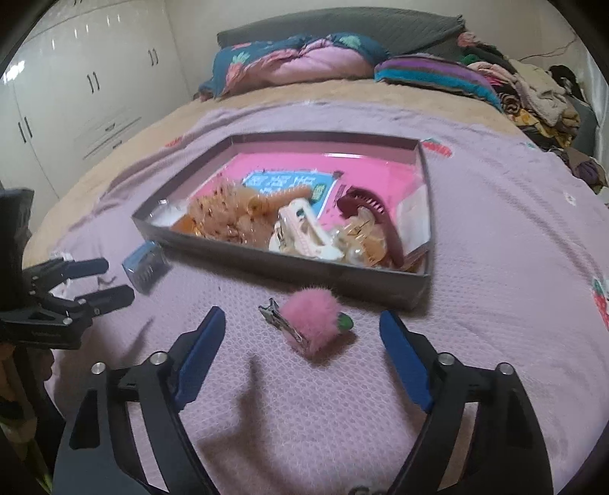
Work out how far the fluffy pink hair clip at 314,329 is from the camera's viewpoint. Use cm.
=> 12.0 cm
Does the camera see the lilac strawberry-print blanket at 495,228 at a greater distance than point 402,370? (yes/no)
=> yes
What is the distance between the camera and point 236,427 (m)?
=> 0.107 m
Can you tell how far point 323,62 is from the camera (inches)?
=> 35.6 in
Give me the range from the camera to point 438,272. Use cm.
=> 16.0 cm
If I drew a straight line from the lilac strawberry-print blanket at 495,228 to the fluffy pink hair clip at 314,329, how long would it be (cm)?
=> 20.8 cm
